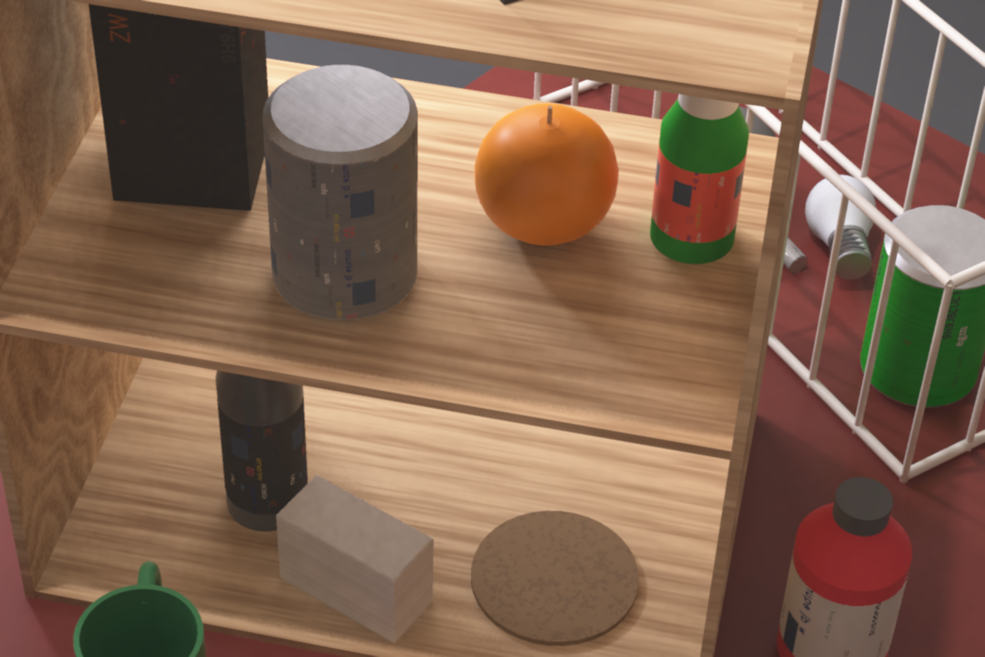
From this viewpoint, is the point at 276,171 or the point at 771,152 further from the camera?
the point at 771,152

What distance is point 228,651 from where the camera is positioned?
122.5 centimetres

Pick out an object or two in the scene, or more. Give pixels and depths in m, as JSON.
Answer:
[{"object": "can", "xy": [342, 191], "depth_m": 1.036}, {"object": "bottle", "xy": [261, 446], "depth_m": 1.228}]

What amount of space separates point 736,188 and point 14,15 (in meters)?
0.37

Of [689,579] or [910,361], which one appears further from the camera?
[910,361]

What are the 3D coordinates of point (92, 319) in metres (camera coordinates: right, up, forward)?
(-0.199, 0.004, 1.097)

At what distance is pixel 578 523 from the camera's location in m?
1.28

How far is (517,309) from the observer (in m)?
1.11

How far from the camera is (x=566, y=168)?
1.10 m

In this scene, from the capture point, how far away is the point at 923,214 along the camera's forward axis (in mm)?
1337

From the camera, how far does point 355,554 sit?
1196 mm

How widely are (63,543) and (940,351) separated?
535 mm

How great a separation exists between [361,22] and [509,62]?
0.215ft

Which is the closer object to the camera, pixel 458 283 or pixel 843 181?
pixel 458 283

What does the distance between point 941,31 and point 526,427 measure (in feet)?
1.19

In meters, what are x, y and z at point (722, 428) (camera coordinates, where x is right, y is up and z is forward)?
(0.110, -0.048, 1.055)

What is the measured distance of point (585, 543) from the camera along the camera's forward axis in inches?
50.15

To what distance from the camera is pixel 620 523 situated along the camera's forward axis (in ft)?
4.24
